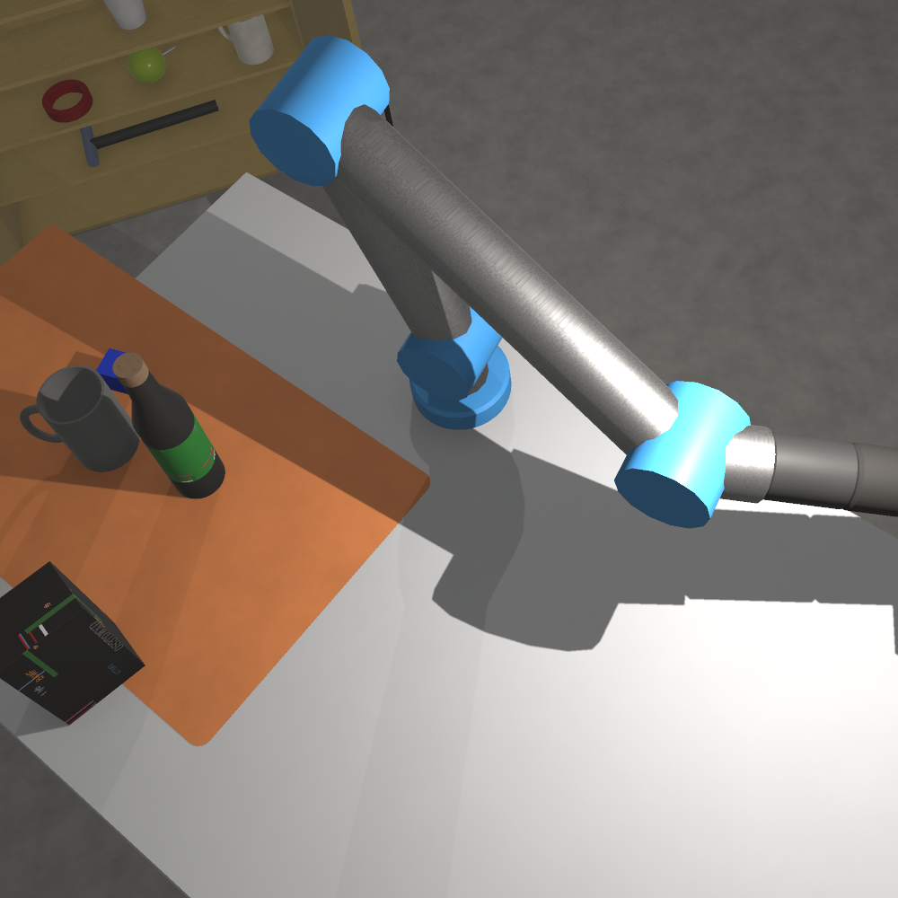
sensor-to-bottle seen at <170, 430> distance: 116 cm
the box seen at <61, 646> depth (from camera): 106 cm
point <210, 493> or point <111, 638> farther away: point <210, 493>
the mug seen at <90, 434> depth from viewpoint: 124 cm
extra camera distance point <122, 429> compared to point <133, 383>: 18 cm
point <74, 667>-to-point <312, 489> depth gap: 17 cm
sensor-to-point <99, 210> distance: 262 cm
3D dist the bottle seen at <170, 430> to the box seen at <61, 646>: 24 cm
